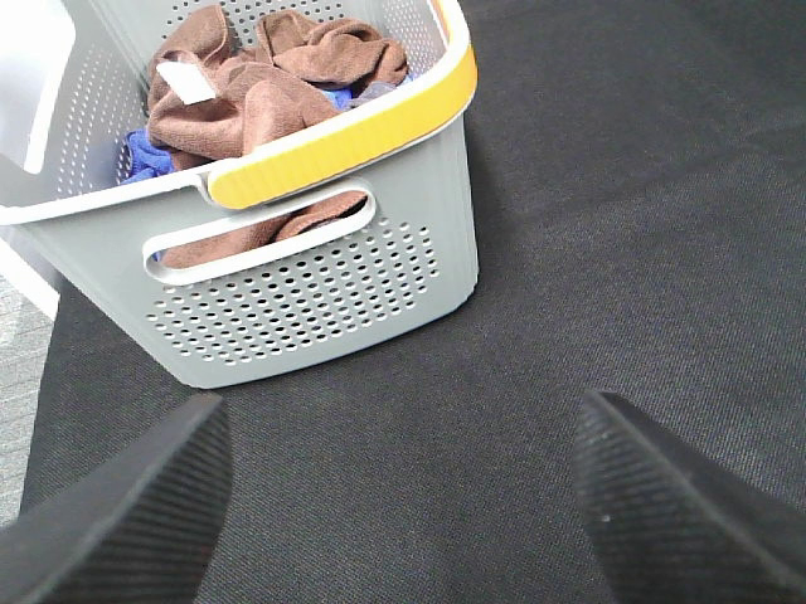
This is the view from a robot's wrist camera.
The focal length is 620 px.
To reach the blue cloth @ <144, 157>, which way would the grey basket @ <314, 303> need to slide across the image, right or left?
A: left B: right
Answer: A
is the grey basket @ <314, 303> left or right of the small white tag @ <187, 82> in this picture?
A: left B: right
Answer: B
is the robot's hand on the left or right of the towel @ <238, 110> in this shot?
A: left B: right
Answer: B
Quick one: in the image, is the grey basket @ <314, 303> down or up from the towel @ <238, 110>?
A: down B: up
Answer: A
In the frame, which way do you look from the grey basket @ <314, 303> to find the small white tag @ <187, 82>: down or up?
A: up B: down
Answer: A
